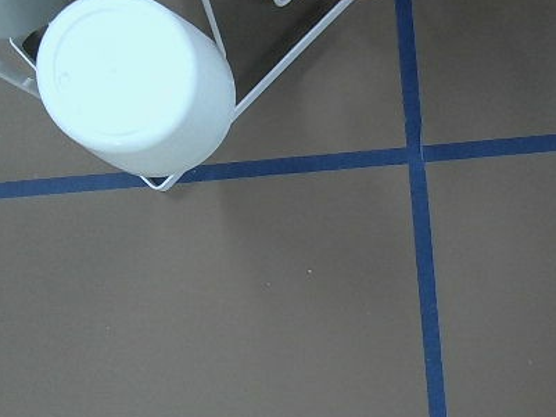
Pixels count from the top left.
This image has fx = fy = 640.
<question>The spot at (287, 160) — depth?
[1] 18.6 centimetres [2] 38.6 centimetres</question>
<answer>[2] 38.6 centimetres</answer>
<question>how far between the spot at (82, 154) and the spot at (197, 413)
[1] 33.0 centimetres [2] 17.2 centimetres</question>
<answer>[2] 17.2 centimetres</answer>
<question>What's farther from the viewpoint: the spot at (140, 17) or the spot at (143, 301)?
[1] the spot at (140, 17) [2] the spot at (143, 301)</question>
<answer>[2] the spot at (143, 301)</answer>
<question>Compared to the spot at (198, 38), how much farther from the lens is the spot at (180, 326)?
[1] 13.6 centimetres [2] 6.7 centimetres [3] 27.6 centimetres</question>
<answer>[1] 13.6 centimetres</answer>
